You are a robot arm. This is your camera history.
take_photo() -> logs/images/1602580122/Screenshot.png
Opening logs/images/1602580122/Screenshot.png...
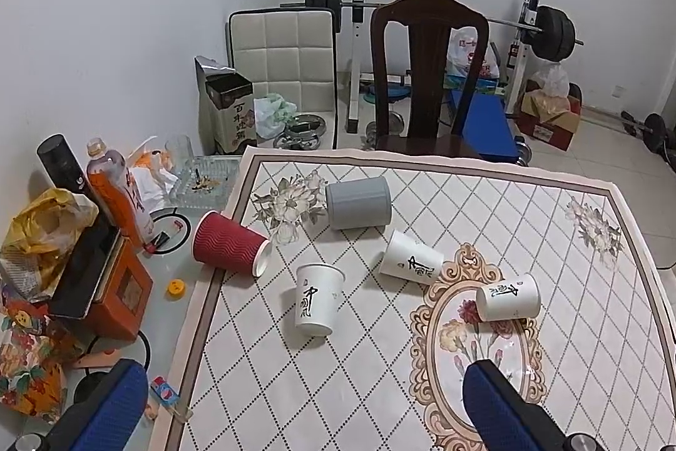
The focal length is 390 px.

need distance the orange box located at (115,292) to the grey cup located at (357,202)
Somewhere around 402 mm.
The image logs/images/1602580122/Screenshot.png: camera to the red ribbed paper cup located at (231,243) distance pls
Approximately 585 mm.
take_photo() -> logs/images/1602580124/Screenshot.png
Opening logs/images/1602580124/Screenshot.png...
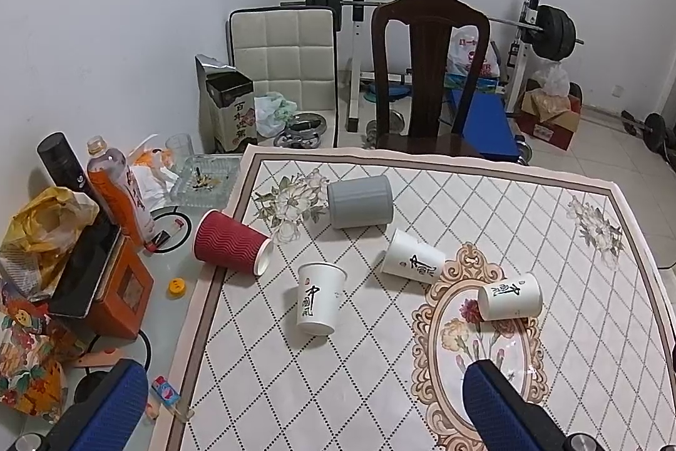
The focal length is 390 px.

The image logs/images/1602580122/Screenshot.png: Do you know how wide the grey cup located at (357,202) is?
I'd say 108 mm.
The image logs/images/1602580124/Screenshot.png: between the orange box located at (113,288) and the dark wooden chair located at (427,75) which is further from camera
Probably the dark wooden chair.
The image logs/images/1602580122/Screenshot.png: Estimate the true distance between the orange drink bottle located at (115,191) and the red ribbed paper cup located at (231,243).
Around 213 mm.
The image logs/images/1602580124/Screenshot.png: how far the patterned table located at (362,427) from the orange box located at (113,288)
Somewhere around 394 mm.
